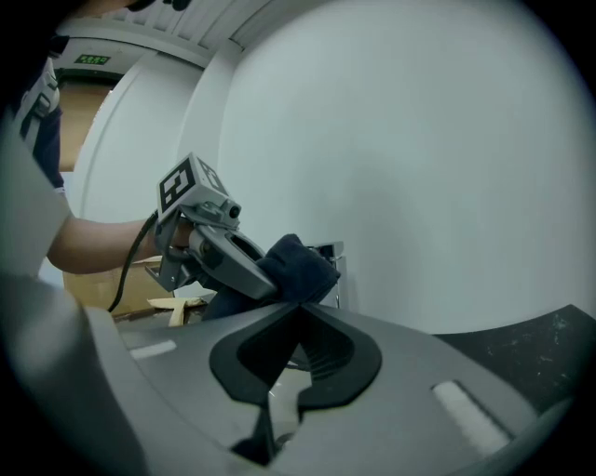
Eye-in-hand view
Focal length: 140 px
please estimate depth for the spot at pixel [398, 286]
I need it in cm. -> Roughly 20.6 cm.
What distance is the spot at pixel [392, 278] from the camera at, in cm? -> The camera is 21.2 cm from the spot at pixel [392, 278].
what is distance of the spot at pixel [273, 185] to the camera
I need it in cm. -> 36.8 cm from the camera.
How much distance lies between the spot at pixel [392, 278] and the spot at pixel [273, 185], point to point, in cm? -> About 35.0 cm.
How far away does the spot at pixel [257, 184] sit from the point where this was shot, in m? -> The spot at pixel [257, 184] sits about 0.405 m away.
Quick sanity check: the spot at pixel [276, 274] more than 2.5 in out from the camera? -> yes
